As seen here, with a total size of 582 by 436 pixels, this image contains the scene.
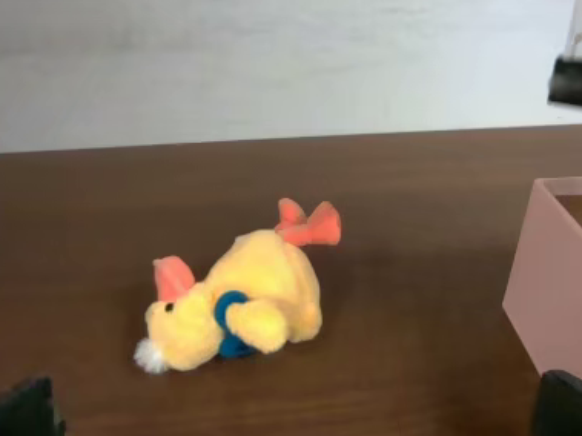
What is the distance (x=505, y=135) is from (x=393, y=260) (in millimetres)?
302

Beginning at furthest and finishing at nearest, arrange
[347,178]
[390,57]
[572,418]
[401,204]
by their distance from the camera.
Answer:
[390,57] > [347,178] > [401,204] > [572,418]

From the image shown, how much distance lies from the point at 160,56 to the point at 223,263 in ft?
1.151

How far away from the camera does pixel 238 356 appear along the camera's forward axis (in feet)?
1.065

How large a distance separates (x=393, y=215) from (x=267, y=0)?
28.0 cm

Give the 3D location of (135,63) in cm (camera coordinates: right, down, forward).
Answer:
(-17.9, -17.8, 58.1)

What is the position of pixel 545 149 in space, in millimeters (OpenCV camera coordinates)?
(295, -79, 568)

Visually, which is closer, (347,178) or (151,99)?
(347,178)

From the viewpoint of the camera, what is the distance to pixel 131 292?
1.269 ft

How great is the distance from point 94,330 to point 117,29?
362 millimetres

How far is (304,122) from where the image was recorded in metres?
0.622

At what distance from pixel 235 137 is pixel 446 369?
411mm

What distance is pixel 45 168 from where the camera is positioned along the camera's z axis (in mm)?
584

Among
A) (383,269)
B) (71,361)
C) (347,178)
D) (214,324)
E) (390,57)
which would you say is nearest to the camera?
(214,324)

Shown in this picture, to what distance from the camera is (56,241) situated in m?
0.451

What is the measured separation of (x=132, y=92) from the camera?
598 millimetres

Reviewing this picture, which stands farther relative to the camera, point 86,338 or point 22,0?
point 22,0

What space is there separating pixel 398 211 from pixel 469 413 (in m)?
0.224

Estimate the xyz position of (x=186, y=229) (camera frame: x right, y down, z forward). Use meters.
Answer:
(-0.095, 0.011, 0.458)

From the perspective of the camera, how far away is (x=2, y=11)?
0.549m

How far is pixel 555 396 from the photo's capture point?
3.39 inches

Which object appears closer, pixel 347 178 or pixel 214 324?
pixel 214 324

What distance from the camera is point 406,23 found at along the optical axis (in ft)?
1.861
